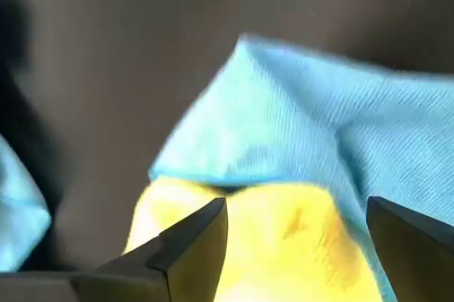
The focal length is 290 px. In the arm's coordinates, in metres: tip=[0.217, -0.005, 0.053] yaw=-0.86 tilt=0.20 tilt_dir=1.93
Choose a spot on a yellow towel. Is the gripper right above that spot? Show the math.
Yellow towel: pixel (296, 278)
Going straight down, the gripper lands at: (299, 203)
Offset right in the image ≈ 0.000 m
Offset up in the image ≈ -0.029 m
Image right, in the arm's axes = (cos(yaw), sin(yaw)) = (cos(-0.86), sin(-0.86)) = (0.652, -0.758)
Image up, in the arm's axes = (-sin(yaw), cos(yaw)) = (0.758, 0.652)
Move = offset right * image right + offset up * image up = 0.000 * (0.652, -0.758) + (-0.029) * (0.758, 0.652) = (-0.022, -0.019) m
Goal = tip + move = (0.217, -0.005) + (-0.022, -0.019) = (0.195, -0.024) m
Length of the move = sqrt((-0.022)^2 + (-0.019)^2) = 0.029 m
Lined up (within 0.02 m)? 0.029 >= 0.02, so no
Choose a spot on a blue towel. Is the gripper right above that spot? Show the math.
Blue towel: pixel (432, 142)
Going straight down, the gripper lands at: (299, 203)
Offset right in the image ≈ 0.059 m
Offset up in the image ≈ 0.021 m
Image right, in the arm's axes = (cos(yaw), sin(yaw)) = (cos(-0.86), sin(-0.86)) = (0.652, -0.758)
Image up, in the arm's axes = (-sin(yaw), cos(yaw)) = (0.758, 0.652)
Move = offset right * image right + offset up * image up = 0.059 * (0.652, -0.758) + 0.021 * (0.758, 0.652) = (0.054, -0.031) m
Goal = tip + move = (0.217, -0.005) + (0.054, -0.031) = (0.271, -0.036) m
Length of the move = sqrt(0.054^2 + (-0.031)^2) = 0.062 m
Lined up (within 0.02 m)? 0.062 >= 0.02, so no
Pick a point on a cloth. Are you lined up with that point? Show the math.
Cloth: pixel (14, 218)
Going straight down, the gripper lands at: (299, 203)
Offset right in the image ≈ -0.217 m
Offset up in the image ≈ -0.048 m
Image right, in the arm's axes = (cos(yaw), sin(yaw)) = (cos(-0.86), sin(-0.86)) = (0.652, -0.758)
Image up, in the arm's axes = (-sin(yaw), cos(yaw)) = (0.758, 0.652)
Move = offset right * image right + offset up * image up = -0.217 * (0.652, -0.758) + (-0.048) * (0.758, 0.652) = (-0.178, 0.133) m
Goal = tip + move = (0.217, -0.005) + (-0.178, 0.133) = (0.039, 0.128) m
Length of the move = sqrt((-0.178)^2 + 0.133^2) = 0.222 m
Lined up (within 0.02 m)? 0.222 >= 0.02, so no
